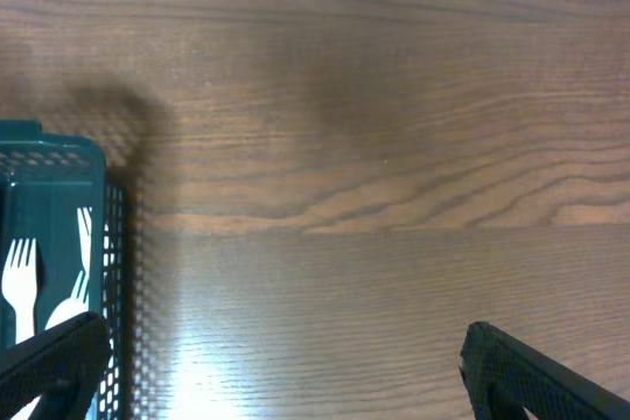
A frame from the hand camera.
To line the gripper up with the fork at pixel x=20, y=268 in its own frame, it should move 8.3 inches to the left and 3.8 inches down.
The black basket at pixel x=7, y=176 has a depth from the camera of 11.8 inches.
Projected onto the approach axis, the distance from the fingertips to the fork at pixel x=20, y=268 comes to 7.1 inches.
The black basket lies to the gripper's left.
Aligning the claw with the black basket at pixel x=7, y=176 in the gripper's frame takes 8.7 inches to the left and 1.2 inches down.
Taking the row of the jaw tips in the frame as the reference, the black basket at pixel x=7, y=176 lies above it.
